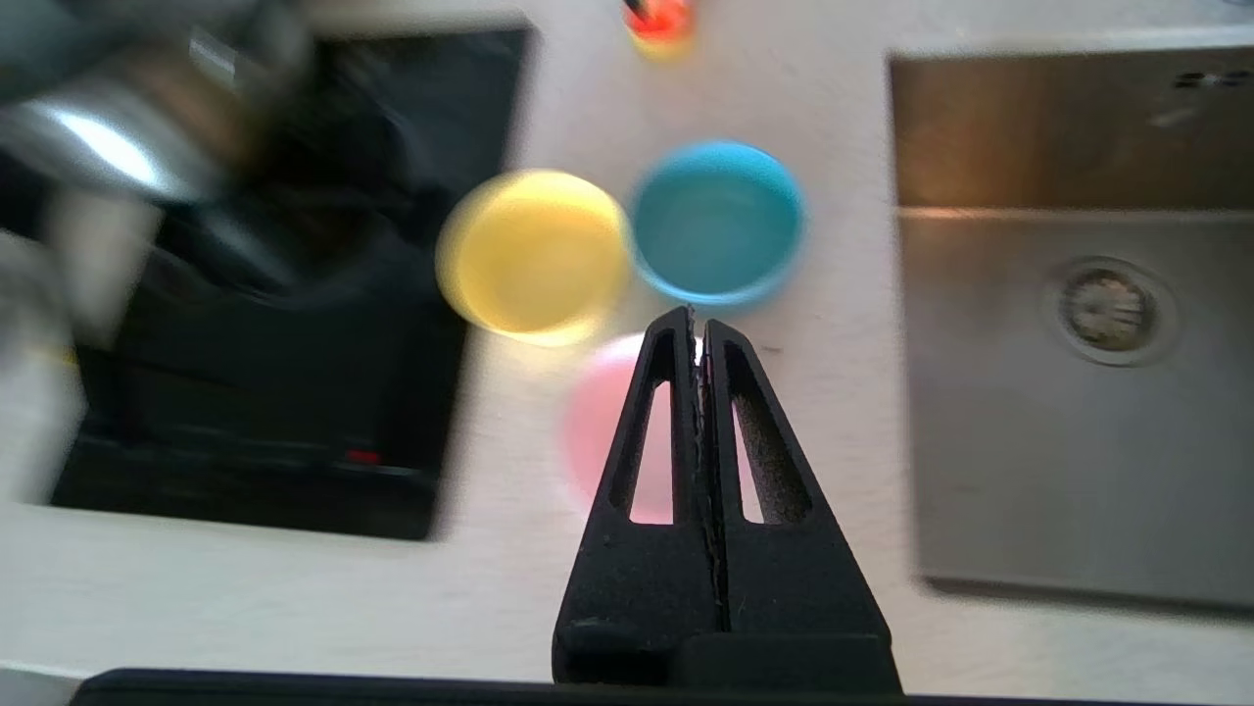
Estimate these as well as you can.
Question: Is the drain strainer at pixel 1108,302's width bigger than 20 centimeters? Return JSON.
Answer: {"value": false}

